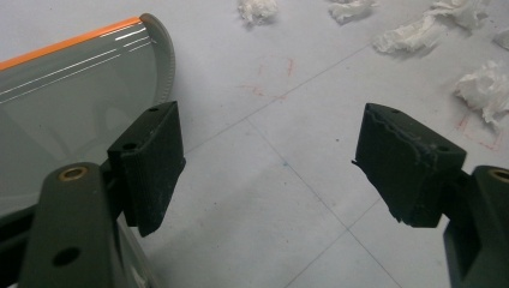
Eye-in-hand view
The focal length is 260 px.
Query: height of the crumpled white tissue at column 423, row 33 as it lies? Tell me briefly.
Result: It's 0.6 inches tall.
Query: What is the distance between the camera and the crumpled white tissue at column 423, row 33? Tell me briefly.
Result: I'd say 8.3 inches.
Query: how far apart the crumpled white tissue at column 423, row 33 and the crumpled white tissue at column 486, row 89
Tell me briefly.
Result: Around 2.7 inches.
